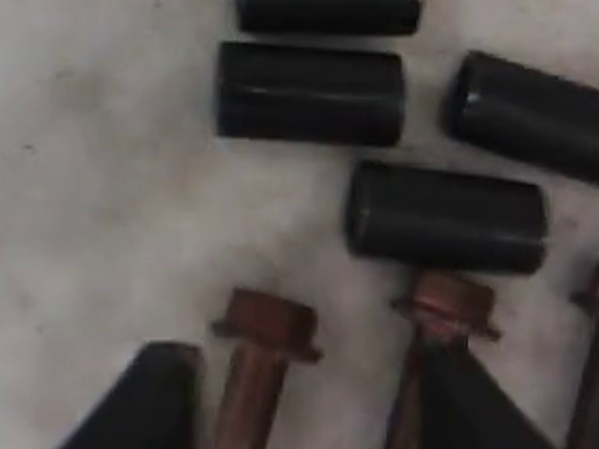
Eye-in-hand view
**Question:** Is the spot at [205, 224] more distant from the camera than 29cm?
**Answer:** No.

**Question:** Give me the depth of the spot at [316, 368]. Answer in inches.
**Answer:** Maybe 7.8in.

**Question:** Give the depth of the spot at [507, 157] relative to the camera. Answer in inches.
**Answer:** The spot at [507, 157] sits about 7.9in away.

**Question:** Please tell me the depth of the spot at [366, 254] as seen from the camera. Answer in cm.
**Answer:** Maybe 19.2cm.

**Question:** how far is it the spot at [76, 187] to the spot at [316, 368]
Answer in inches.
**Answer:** Approximately 2.2in.

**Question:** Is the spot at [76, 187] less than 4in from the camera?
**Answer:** No.

